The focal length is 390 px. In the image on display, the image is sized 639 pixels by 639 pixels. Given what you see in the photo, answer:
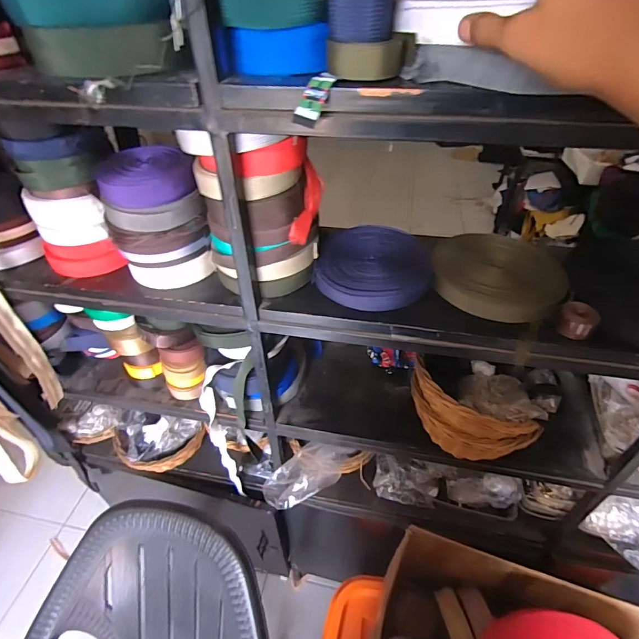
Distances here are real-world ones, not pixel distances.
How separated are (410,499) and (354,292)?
556mm

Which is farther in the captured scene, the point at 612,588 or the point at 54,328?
the point at 612,588

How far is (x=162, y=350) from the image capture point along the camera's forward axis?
70.9 cm

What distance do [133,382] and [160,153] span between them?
0.465 metres

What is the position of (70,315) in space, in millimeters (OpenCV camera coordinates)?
(-482, -8, 766)

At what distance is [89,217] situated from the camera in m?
0.557

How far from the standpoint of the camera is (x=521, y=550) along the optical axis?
0.812m

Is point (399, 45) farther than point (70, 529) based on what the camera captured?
No

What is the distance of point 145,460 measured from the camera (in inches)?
33.52

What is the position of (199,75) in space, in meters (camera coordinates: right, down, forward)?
(-0.106, -0.216, 0.345)

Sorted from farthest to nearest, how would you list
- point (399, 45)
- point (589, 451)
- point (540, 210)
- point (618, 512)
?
point (540, 210) → point (618, 512) → point (589, 451) → point (399, 45)

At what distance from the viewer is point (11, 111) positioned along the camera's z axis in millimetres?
415

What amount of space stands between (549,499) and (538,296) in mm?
495

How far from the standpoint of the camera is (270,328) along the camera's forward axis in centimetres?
55.6

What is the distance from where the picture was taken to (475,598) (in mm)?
729

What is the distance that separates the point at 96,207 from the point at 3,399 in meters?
0.494

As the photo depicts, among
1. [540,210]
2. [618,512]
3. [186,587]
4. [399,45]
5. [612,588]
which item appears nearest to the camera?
[399,45]

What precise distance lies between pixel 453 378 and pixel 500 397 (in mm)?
73

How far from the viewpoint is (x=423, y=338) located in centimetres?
50.5

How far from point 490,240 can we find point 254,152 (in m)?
0.348

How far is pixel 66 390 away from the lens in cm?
77.7

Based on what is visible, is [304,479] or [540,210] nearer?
[304,479]

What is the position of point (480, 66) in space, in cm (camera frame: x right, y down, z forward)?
(13.1, -20.6, 31.7)
